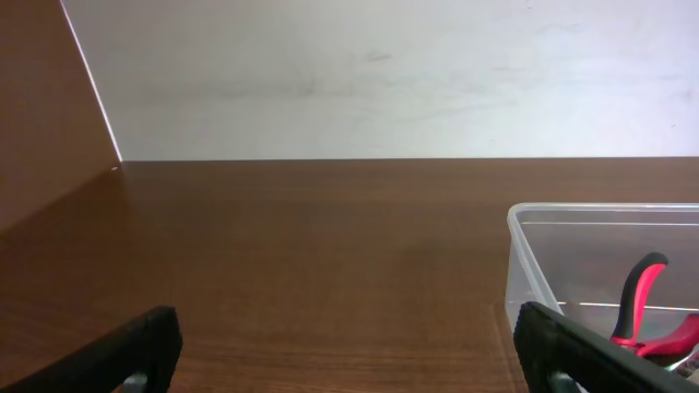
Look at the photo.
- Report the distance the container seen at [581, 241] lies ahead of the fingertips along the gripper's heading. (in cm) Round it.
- 17 cm.
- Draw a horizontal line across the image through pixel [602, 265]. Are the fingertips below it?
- Yes.
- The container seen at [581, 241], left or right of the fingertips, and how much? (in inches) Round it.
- Probably 7 in right.
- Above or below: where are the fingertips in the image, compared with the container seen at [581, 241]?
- The fingertips appear below the container seen at [581, 241] in the image.
